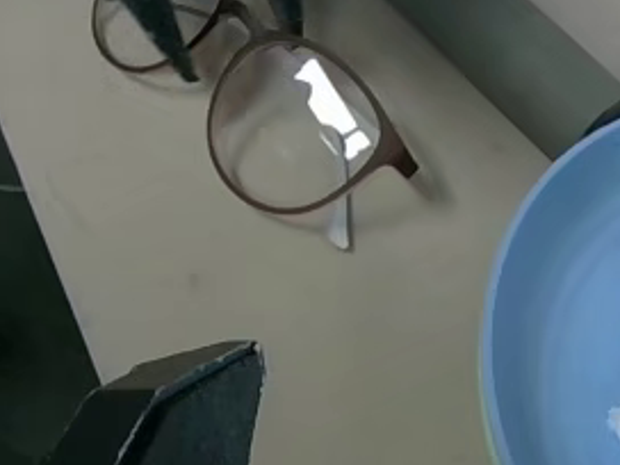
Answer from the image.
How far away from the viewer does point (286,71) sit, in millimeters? About 278 millimeters from the camera.
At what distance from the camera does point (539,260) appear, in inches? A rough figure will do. I'd say 9 inches.
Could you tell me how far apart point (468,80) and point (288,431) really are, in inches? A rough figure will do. It comes to 5 inches.
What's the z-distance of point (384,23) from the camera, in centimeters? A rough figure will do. Roughly 29 centimeters.
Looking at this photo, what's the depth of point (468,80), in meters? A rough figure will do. Estimated at 0.27 meters.
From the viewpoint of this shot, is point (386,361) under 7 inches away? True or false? false
